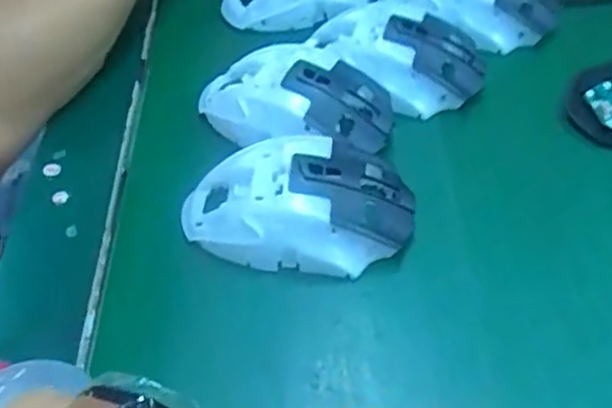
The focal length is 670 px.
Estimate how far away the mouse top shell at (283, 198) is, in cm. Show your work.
Edges: (183, 202), (415, 223)
Real size ~ 11.6 cm
Apparent size = sqrt((415 - 183)**2 + (223 - 202)**2) = 233 px
Depth = focal length * real size / apparent size = 670 * 11.6 / 233 = 33.4 cm
